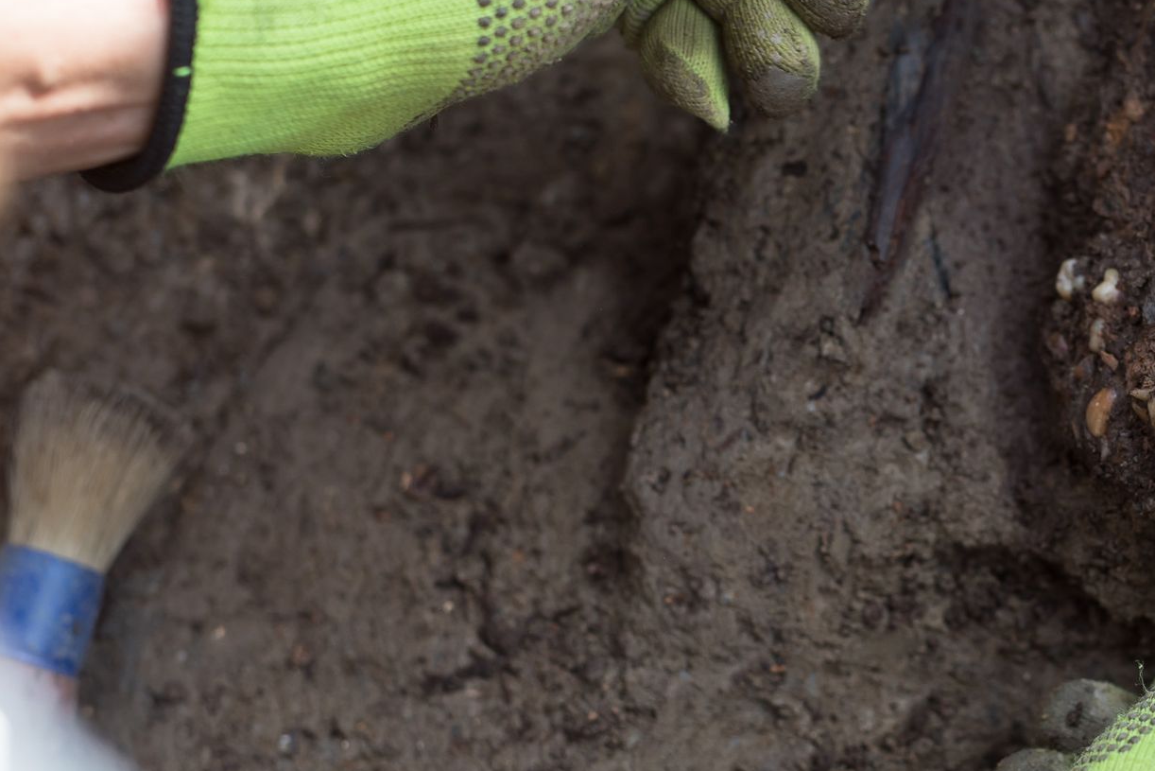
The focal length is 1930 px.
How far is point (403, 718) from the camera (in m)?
0.62
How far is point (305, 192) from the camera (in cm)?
72.4
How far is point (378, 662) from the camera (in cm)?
62.8
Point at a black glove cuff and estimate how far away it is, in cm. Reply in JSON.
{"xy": [177, 43], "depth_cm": 49.0}
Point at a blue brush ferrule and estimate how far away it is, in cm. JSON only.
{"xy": [40, 608], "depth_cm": 64.3}
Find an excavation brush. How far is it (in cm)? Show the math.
Location: (71, 514)
Opposite edges: (23, 658), (112, 392)
Size in the image = √((112 − 23)² + (658 − 392)²) = 280 px
True size ≈ 9.6 cm
Depth = focal length × true size ÷ size in the image = 1930 × 9.6 ÷ 280 = 66.2 cm
